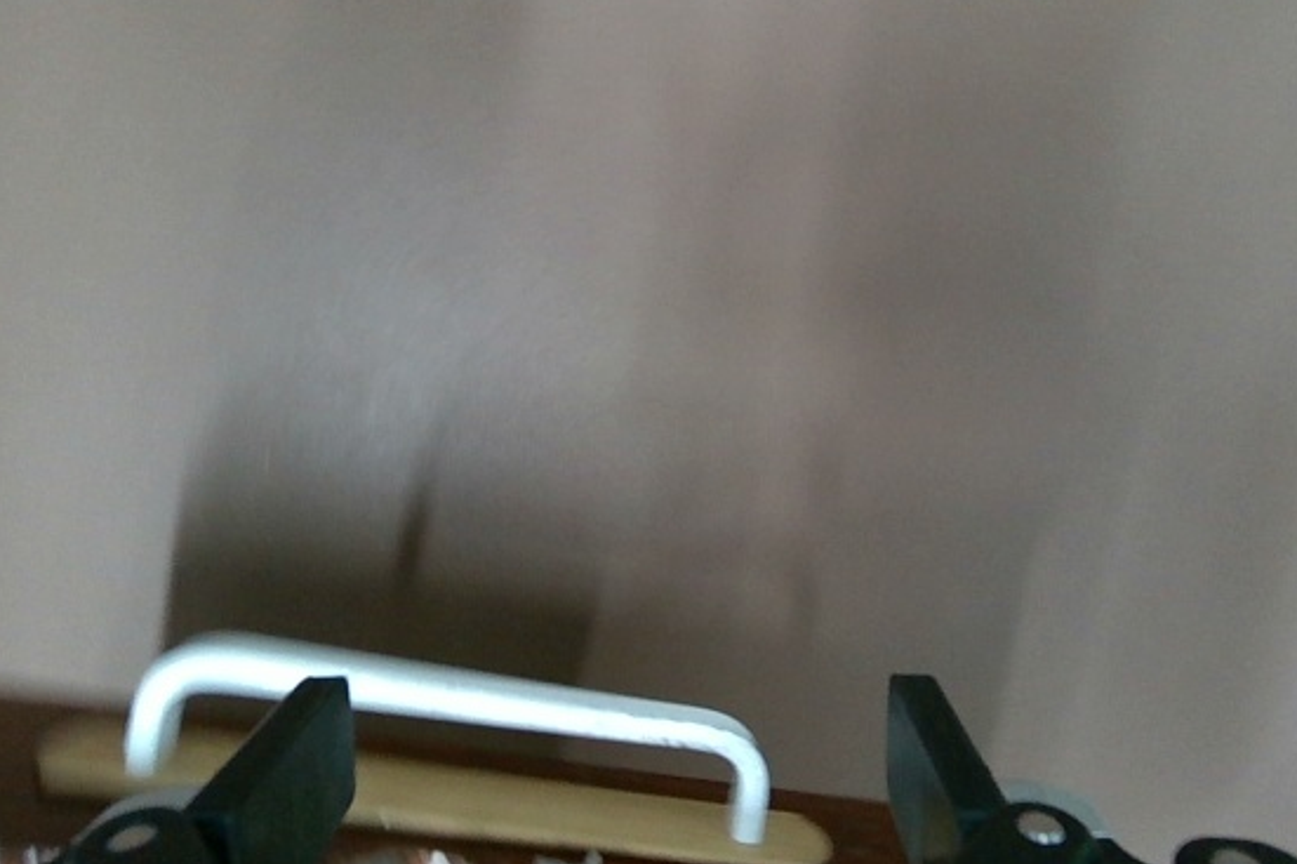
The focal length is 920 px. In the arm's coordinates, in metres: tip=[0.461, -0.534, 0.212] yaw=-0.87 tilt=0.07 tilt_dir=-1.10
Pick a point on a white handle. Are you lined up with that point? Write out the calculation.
White handle: at (213, 662)
Going straight down, the gripper lands at: (620, 449)
Offset right in the image ≈ -0.120 m
Offset up in the image ≈ -0.036 m
Image right, in the arm's axes = (cos(yaw), sin(yaw)) = (cos(-0.87), sin(-0.87)) = (0.645, -0.764)
Image up, in the arm's axes = (-sin(yaw), cos(yaw)) = (0.764, 0.645)
Move = offset right × image right + offset up × image up = -0.120 × (0.645, -0.764) + (-0.036) × (0.764, 0.645) = (-0.105, 0.068) m
New position = tip + move = (0.461, -0.534) + (-0.105, 0.068) = (0.356, -0.466) m
Length of the move = √((-0.105)² + 0.068²) = 0.125 m
Lined up (within 0.02 m)? 0.125 ≥ 0.02, so no
